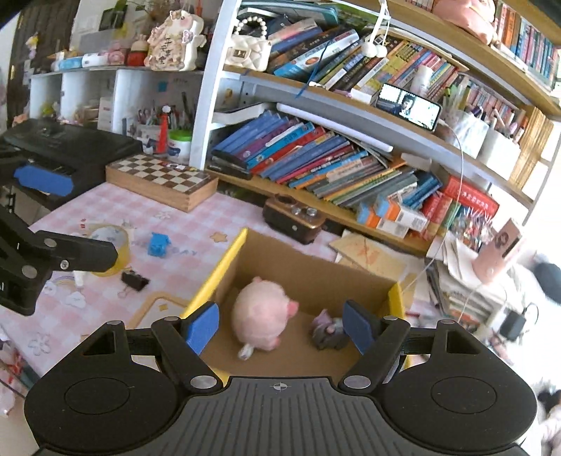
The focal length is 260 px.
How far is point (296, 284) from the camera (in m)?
0.388
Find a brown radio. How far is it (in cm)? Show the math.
Position in the image: (292, 216)
Opposite edges: (264, 204), (319, 231)
Size in the image = √((319 − 264)² + (231 − 204)²) = 61 px
Physical size ≈ 13.7 cm
Distance = focal length × physical size / size in the image = 260 × 13.7 / 61 = 58.4 cm
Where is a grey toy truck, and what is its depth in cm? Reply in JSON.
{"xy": [329, 334], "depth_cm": 34.7}
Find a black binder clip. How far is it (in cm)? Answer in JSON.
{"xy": [135, 279], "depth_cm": 35.7}
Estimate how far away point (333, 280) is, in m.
0.372
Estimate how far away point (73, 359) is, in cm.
5.1
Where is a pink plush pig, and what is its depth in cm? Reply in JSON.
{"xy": [261, 324], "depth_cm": 30.5}
